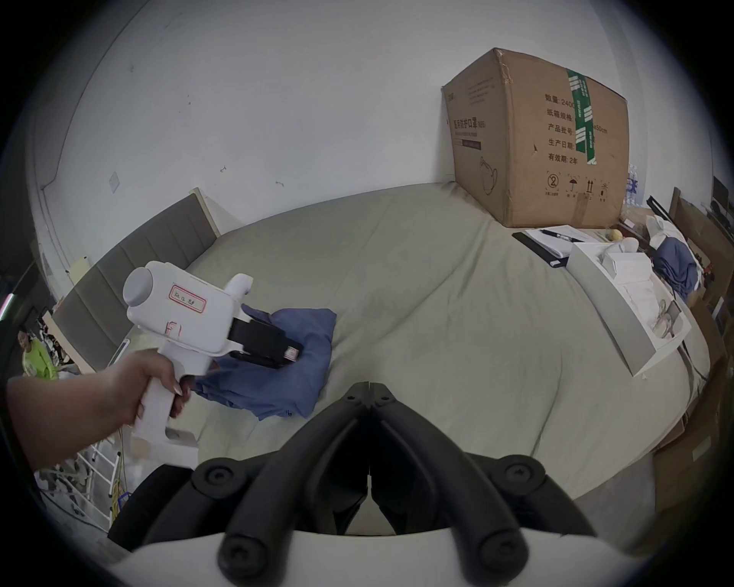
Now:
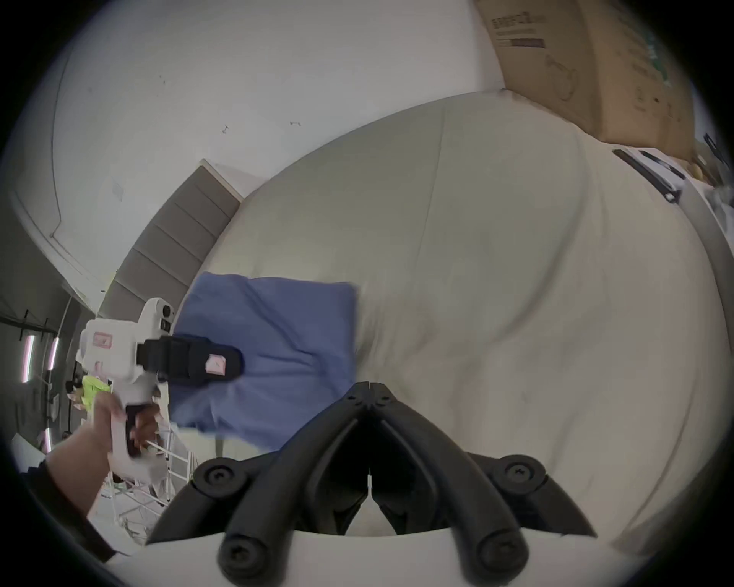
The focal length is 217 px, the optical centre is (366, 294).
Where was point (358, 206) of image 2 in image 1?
[305, 266]
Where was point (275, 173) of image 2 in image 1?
[253, 220]
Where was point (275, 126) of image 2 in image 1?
[264, 180]
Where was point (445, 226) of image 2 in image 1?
[356, 288]
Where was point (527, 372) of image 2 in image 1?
[381, 378]
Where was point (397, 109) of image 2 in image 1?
[364, 189]
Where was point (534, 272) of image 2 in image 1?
[403, 320]
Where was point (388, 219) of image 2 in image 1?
[321, 279]
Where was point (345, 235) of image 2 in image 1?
[291, 285]
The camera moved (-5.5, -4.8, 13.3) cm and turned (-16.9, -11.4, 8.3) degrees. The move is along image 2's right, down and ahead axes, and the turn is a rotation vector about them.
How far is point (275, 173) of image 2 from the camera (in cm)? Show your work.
Same point in image 1: (253, 220)
Lens distortion: too large to triangulate
Estimated depth ≈ 102.6 cm
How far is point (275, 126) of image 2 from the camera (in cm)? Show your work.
Same point in image 1: (264, 180)
Lens distortion: too large to triangulate
Estimated depth ≈ 78.8 cm
